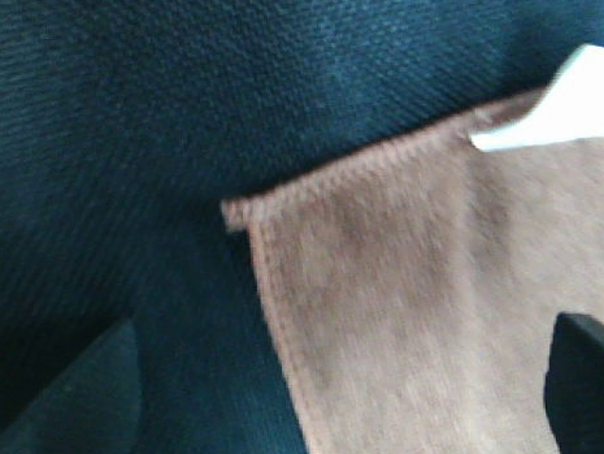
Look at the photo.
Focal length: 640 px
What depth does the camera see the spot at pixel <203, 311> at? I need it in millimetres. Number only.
122
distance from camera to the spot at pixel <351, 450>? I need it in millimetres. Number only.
137
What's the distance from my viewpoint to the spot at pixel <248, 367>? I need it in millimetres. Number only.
127
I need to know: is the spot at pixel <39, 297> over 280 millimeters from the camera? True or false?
false
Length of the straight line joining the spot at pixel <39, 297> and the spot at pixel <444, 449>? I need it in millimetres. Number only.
89
